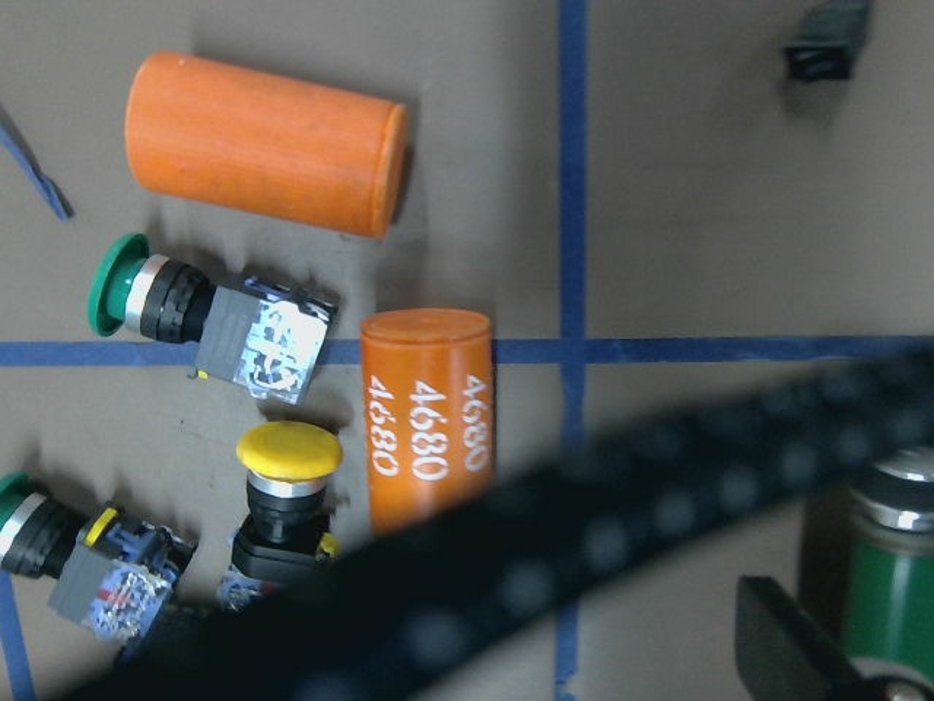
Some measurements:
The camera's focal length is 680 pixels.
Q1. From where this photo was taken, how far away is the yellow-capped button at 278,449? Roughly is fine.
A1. 25cm

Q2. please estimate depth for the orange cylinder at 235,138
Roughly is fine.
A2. 20cm

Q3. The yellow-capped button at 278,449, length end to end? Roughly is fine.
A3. 4cm

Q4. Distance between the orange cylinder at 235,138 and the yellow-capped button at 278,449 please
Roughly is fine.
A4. 11cm

